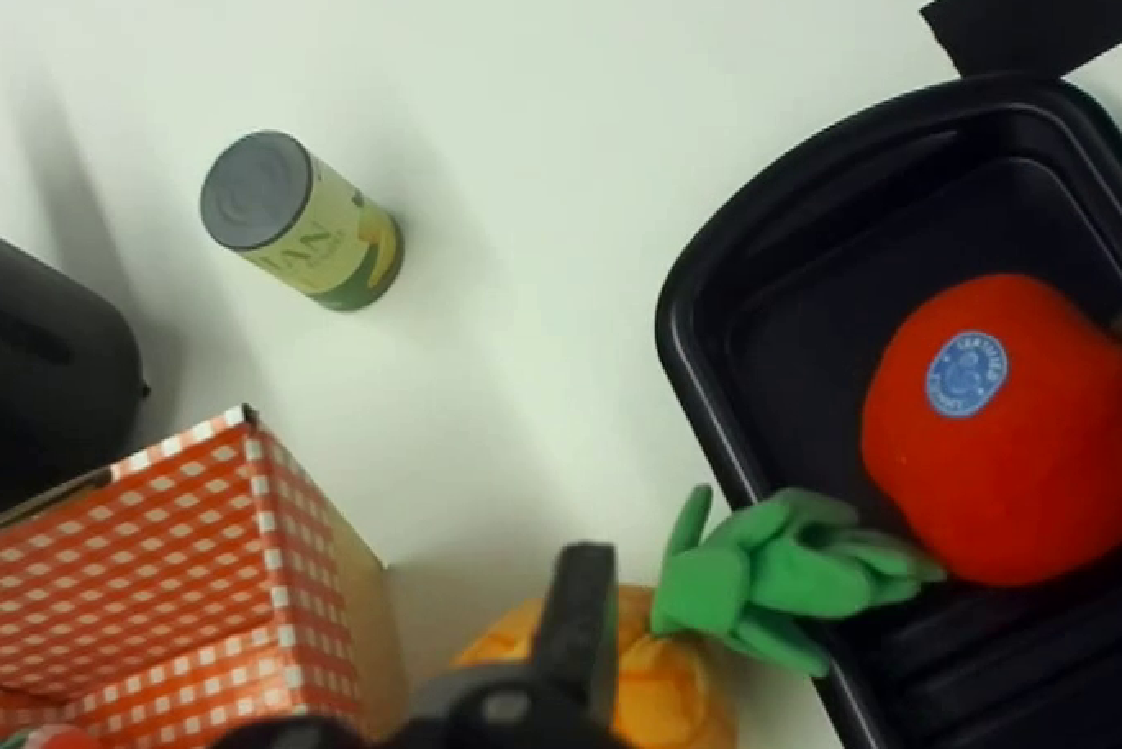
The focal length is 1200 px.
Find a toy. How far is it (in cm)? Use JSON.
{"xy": [1014, 433], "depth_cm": 29.6}
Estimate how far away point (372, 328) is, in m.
0.444
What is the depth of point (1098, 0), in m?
0.399
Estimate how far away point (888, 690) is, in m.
0.352
